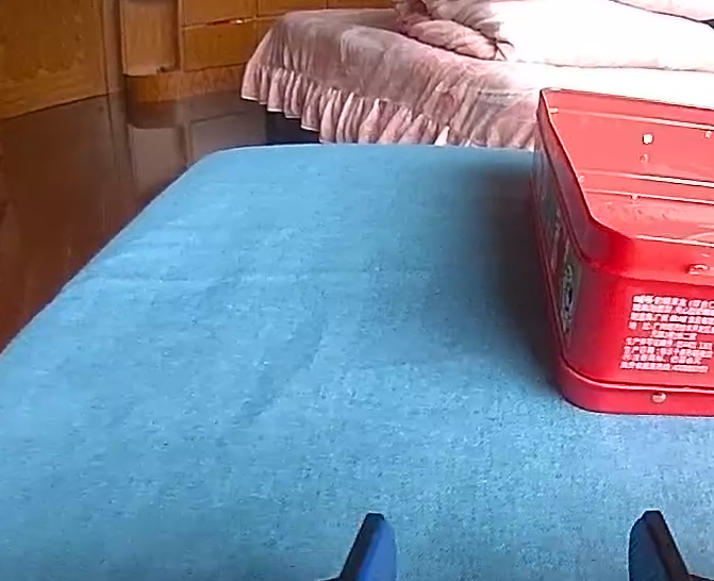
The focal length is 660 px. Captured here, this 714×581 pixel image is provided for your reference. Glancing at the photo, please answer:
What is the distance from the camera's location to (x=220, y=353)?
0.260 metres

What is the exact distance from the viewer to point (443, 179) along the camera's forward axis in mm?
423

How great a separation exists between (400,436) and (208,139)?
2.680m

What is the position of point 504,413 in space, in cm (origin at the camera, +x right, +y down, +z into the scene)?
(5.0, 4.2, 21.9)

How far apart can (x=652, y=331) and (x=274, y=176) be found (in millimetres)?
302

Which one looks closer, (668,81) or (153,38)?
(668,81)

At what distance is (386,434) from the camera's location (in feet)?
0.699

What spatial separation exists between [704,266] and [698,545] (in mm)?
86

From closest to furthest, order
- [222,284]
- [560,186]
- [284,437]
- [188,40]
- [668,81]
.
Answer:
[284,437]
[560,186]
[222,284]
[668,81]
[188,40]

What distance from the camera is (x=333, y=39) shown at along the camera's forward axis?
169.0 cm

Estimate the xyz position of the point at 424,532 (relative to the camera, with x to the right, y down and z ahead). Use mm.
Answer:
(17, 68, 175)

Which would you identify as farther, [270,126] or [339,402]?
[270,126]

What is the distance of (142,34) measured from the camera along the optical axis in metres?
3.227

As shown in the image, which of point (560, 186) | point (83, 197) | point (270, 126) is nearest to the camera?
point (560, 186)

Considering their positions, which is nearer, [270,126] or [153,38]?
[270,126]

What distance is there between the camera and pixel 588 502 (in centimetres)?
17.9

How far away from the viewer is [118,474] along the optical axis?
201mm

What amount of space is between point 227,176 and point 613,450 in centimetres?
33.1

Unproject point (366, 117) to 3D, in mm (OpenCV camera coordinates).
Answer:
(11, -392, 1462)

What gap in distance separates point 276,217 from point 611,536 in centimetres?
26.7

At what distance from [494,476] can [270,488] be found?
0.227 ft

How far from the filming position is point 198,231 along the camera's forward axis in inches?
14.52

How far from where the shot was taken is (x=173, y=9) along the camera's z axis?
3.169 meters
